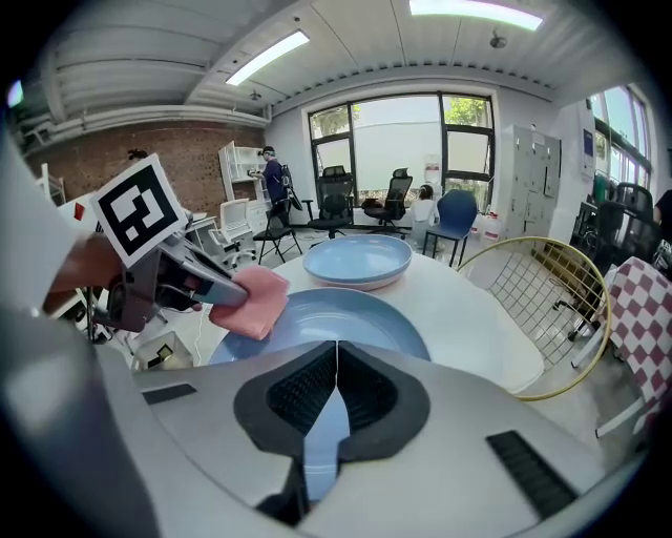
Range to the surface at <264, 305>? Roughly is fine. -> Roughly 21 cm
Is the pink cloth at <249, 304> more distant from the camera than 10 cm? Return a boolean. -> True
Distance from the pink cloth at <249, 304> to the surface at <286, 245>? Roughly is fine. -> Roughly 243 cm
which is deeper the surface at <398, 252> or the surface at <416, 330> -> The surface at <398, 252>
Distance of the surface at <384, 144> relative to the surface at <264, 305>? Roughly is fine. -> Roughly 329 cm
